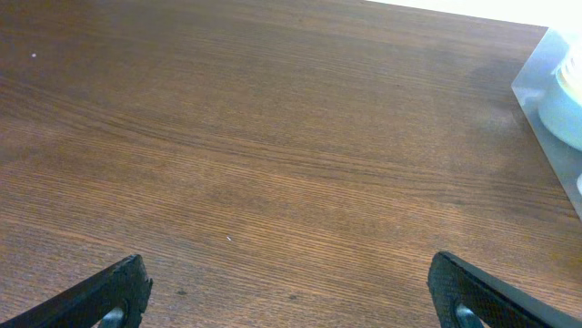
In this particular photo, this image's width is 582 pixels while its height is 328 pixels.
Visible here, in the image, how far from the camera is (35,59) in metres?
0.356

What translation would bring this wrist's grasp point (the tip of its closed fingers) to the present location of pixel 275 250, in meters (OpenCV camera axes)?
(-0.012, 0.031, 0.130)

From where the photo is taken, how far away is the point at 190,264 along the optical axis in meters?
0.214

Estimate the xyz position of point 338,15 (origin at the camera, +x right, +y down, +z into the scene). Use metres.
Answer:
(0.076, -0.246, 0.483)

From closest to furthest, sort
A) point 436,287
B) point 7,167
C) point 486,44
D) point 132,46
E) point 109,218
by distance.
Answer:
point 436,287, point 109,218, point 7,167, point 132,46, point 486,44

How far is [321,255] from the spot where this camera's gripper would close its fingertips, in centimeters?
13.7

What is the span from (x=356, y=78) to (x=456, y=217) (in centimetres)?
20.4

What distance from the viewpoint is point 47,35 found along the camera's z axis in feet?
1.284

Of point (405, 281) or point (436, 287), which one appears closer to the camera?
point (436, 287)

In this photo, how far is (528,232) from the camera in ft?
0.818

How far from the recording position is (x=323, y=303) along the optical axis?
8.01 inches

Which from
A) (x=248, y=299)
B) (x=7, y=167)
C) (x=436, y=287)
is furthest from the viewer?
(x=7, y=167)

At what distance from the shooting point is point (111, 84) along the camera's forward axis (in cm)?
33.7

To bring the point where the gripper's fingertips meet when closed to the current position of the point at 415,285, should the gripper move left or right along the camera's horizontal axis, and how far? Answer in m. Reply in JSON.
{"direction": "right", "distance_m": 0.091}

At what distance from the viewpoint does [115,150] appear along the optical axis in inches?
10.86

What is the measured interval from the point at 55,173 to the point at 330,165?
245mm

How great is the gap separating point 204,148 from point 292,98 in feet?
0.386

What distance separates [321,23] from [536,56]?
0.284 metres

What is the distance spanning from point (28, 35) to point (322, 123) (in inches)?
16.10

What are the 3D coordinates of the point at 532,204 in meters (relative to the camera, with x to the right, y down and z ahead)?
(0.220, 0.036, 0.268)

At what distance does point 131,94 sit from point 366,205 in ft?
0.914

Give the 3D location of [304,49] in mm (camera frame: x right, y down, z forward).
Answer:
(16, -160, 410)

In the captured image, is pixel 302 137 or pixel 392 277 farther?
pixel 302 137

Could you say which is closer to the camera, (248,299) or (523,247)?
(248,299)

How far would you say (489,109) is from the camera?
0.352m

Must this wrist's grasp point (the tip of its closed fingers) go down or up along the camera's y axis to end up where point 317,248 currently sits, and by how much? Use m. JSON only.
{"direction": "down", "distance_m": 0.031}

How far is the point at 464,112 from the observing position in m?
0.346
